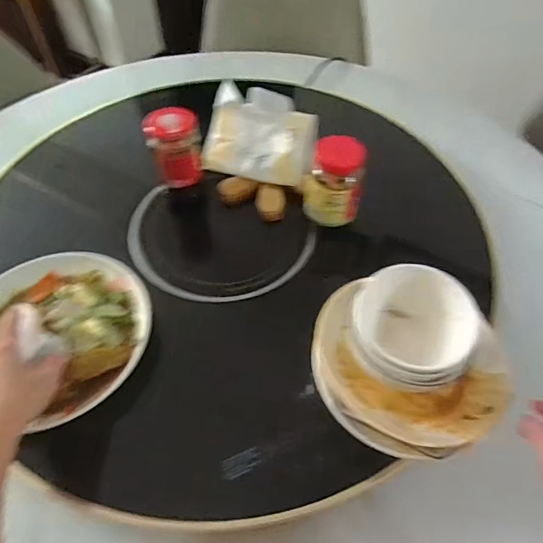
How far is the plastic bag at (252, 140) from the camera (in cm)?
67.4
